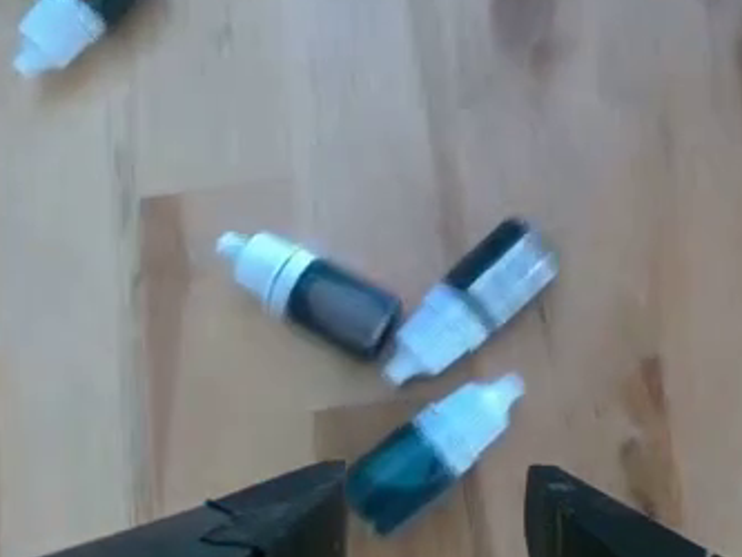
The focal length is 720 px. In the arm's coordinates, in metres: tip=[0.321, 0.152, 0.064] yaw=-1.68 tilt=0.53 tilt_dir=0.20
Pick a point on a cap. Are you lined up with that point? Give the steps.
Cap: at (464, 422)
Going straight down, the gripper lands at: (471, 484)
Offset right in the picture ~ -0.001 m
Offset up in the picture ~ 0.015 m
Picture right, in the arm's axes = (cos(yaw), sin(yaw)) = (cos(-1.68), sin(-1.68)) = (-0.109, -0.994)
Picture up, in the arm's axes = (-sin(yaw), cos(yaw)) = (0.994, -0.109)
Move = offset right * picture right + offset up * picture up = -0.001 * (-0.109, -0.994) + 0.015 * (0.994, -0.109) = (0.015, -0.001) m
Target = tip + move = (0.321, 0.152) + (0.015, -0.001) = (0.336, 0.151) m
Distance to move = sqrt(0.015**2 + (-0.001)**2) = 0.015 m
Lined up (within 0.02 m)? 0.015 < 0.02, so yes
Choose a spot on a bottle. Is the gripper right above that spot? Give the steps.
Bottle: at (504, 270)
Going straight down, the gripper lands at: (471, 484)
Offset right in the picture ~ 0.009 m
Offset up in the picture ~ 0.049 m
Picture right, in the arm's axes = (cos(yaw), sin(yaw)) = (cos(-1.68), sin(-1.68)) = (-0.109, -0.994)
Picture up, in the arm's axes = (-sin(yaw), cos(yaw)) = (0.994, -0.109)
Move = offset right * picture right + offset up * picture up = 0.009 * (-0.109, -0.994) + 0.049 * (0.994, -0.109) = (0.048, -0.014) m
Target = tip + move = (0.321, 0.152) + (0.048, -0.014) = (0.369, 0.138) m
Distance to move = sqrt(0.048**2 + (-0.014)**2) = 0.050 m
Lined up (within 0.02 m)? 0.050 >= 0.02, so no
